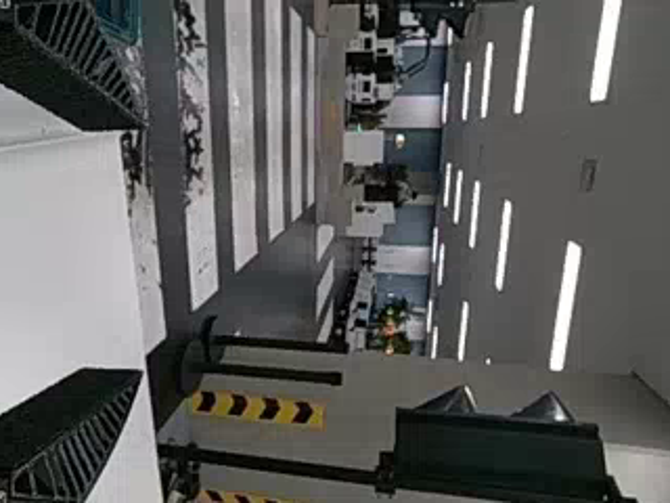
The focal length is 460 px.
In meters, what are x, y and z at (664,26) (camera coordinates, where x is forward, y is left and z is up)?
(2.888, -2.012, 1.382)

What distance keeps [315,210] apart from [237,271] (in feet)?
11.035

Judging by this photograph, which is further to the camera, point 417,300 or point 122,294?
point 417,300

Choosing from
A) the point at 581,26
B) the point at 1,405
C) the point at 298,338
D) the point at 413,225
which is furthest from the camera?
the point at 413,225

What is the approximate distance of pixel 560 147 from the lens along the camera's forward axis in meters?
4.536

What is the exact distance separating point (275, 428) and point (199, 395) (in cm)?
48.0

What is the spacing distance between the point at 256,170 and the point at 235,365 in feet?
5.847

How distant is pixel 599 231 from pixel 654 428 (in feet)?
5.308

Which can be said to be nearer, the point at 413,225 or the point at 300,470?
the point at 300,470

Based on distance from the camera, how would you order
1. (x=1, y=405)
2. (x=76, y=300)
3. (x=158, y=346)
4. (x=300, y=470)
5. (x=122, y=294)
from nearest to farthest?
(x=1, y=405) < (x=76, y=300) < (x=122, y=294) < (x=300, y=470) < (x=158, y=346)

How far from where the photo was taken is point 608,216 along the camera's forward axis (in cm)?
348.0

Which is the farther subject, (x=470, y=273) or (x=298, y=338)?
(x=470, y=273)

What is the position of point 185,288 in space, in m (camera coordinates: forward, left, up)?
(2.504, 0.844, -0.206)

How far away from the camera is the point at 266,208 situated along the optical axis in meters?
4.070

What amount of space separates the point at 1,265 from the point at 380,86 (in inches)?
377.80

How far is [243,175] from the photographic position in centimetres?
340.8

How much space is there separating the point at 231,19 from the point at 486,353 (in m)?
5.956

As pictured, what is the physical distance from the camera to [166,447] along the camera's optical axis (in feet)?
5.804

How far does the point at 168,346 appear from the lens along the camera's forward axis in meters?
2.334

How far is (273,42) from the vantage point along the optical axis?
3.995 meters

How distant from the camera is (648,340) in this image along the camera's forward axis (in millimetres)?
2906

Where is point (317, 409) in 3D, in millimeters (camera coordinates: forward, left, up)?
(2511, 103, -876)

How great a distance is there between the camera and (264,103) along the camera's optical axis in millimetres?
3849
